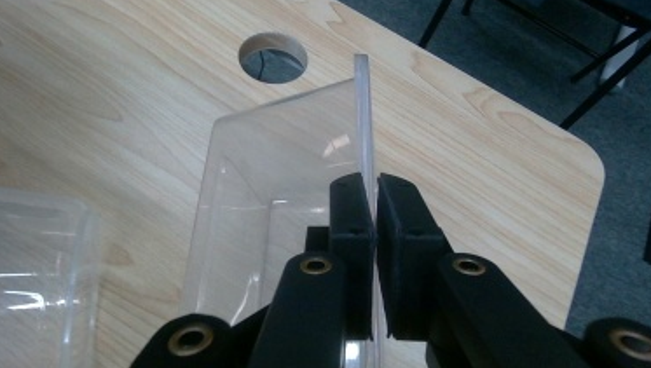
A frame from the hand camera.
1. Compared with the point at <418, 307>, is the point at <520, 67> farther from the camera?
Yep.
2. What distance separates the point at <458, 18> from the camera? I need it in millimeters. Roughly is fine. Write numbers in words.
One thousand two hundred seventy-five millimetres.
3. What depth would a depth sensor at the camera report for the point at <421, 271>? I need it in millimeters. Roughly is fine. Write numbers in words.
Seventy-six millimetres.
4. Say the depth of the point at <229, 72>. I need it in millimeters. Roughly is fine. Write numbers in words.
Two hundred sixty-six millimetres.
